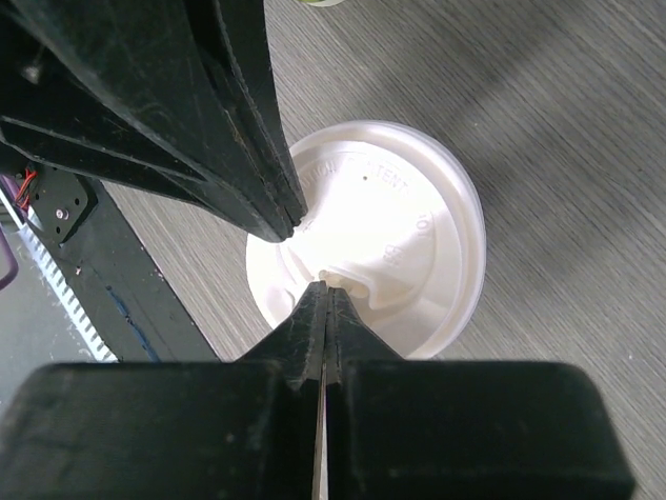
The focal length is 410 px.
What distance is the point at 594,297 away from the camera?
0.698 ft

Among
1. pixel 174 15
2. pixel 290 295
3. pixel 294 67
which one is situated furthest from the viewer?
pixel 294 67

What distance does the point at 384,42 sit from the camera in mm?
240

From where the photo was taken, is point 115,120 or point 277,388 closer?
point 277,388

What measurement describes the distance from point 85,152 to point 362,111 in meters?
0.18

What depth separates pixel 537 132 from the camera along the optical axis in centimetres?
21.4

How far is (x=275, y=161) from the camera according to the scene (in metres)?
0.11

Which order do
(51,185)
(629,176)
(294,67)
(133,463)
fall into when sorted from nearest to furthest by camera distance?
(133,463) → (629,176) → (294,67) → (51,185)

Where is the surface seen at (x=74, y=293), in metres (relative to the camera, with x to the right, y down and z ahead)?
(-0.246, 0.041, 0.389)

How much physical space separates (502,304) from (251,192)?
0.18 meters

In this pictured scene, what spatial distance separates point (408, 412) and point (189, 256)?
0.32 m

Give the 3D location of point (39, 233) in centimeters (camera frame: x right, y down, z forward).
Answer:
(-28.4, -1.6, 39.5)

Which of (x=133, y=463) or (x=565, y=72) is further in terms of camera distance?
(x=565, y=72)

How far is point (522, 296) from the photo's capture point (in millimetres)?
227

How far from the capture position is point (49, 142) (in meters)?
0.10

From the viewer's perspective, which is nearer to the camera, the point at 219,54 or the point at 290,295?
the point at 219,54

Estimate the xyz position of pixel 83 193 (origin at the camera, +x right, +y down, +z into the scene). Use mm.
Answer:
(-216, -49, 354)

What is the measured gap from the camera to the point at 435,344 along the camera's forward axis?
0.13 metres

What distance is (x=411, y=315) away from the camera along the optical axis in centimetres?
13.3

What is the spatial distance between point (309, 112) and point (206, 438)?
25.7 cm

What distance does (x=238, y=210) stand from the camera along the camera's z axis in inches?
4.66

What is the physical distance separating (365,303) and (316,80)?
0.18 m

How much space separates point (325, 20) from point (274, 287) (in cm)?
18.6
